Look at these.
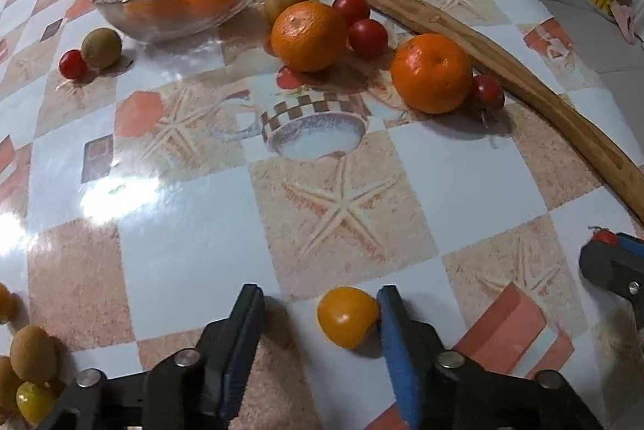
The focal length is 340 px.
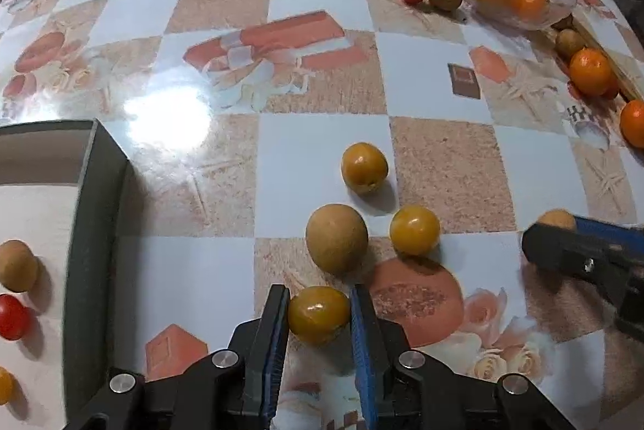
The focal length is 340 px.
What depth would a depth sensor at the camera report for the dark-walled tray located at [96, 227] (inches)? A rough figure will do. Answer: It's about 5 inches away.
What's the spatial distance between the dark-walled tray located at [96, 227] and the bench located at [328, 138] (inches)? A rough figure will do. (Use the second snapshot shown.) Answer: Best guess: 5 inches.
